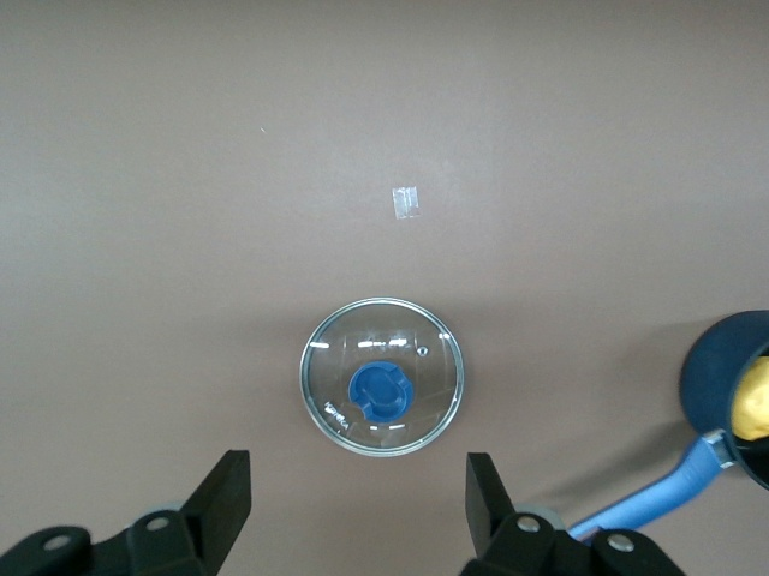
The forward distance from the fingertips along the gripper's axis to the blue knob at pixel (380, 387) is 27 cm.
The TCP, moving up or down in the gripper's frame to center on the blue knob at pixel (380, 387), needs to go 5 cm down.
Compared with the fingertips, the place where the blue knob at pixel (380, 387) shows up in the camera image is higher.
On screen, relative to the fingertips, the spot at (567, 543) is lower.
